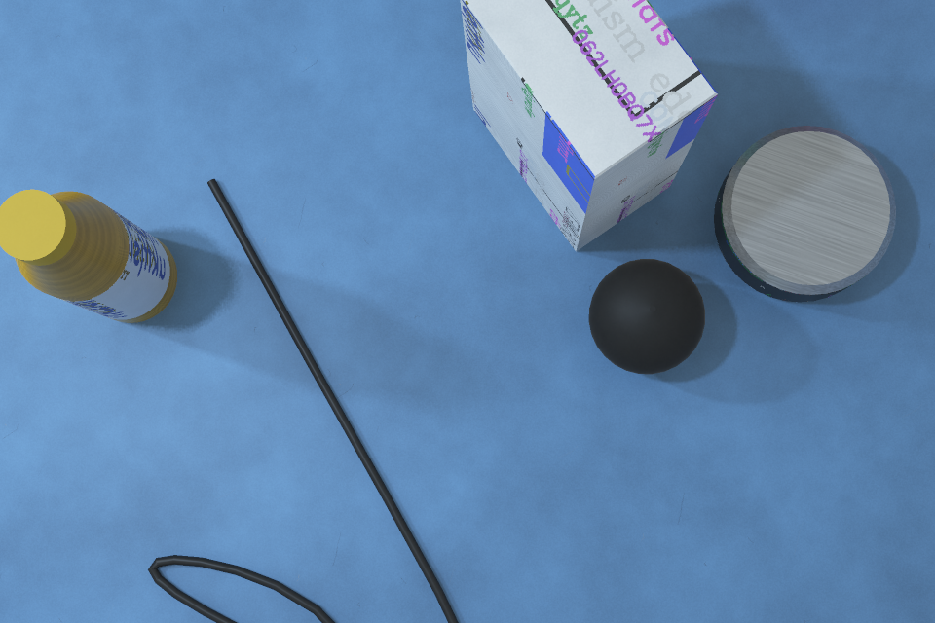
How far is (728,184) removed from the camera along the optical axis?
63.3cm

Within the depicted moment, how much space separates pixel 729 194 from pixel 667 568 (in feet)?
0.620

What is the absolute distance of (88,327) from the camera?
0.669 metres

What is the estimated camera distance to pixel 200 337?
2.185 ft

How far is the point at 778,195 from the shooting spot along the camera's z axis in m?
0.628

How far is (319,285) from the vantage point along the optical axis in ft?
2.189

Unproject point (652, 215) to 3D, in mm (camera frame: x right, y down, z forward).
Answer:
(96, -50, 665)

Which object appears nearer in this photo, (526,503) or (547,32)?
(547,32)

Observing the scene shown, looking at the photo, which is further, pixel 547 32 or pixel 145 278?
pixel 145 278

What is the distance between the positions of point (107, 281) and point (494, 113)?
0.652 ft

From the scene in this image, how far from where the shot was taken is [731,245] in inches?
24.80

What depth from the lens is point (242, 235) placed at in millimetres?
667

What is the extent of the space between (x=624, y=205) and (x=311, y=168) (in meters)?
0.169

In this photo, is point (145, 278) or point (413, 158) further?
point (413, 158)

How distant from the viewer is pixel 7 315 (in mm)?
672

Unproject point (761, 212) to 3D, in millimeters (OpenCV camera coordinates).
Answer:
(144, -48, 628)

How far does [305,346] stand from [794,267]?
24.8cm

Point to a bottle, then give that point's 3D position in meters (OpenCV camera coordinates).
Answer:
(88,254), at (-0.165, -0.025, 0.556)

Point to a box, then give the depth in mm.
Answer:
(584, 102), 506 mm
